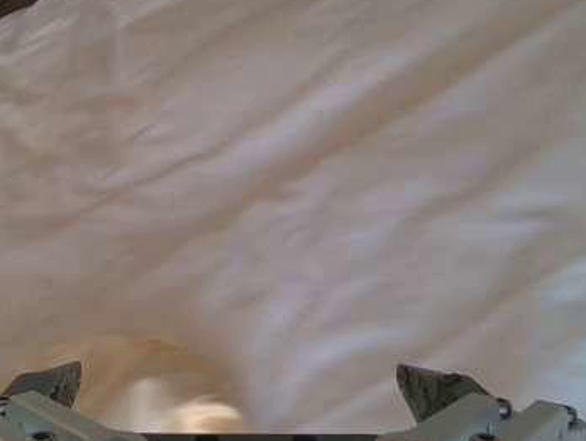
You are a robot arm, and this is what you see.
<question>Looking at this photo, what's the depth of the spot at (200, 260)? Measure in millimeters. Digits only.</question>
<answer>478</answer>
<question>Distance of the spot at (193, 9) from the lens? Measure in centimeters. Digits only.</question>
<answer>87.0</answer>
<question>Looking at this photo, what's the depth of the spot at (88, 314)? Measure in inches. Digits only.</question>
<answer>19.6</answer>
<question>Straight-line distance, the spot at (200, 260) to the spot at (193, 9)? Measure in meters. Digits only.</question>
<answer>0.503</answer>
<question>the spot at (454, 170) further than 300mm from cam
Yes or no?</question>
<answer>Yes.</answer>
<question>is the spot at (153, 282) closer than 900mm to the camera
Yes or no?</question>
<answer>Yes.</answer>
